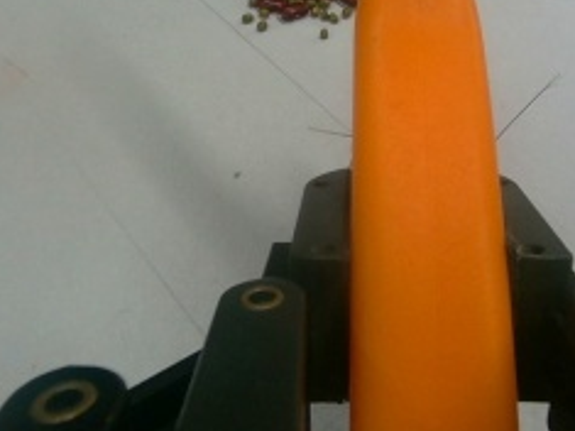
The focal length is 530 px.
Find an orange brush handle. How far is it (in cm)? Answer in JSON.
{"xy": [429, 348], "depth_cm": 7.1}
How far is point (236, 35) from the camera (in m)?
0.25
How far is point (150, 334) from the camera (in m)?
0.17
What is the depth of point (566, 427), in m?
0.07
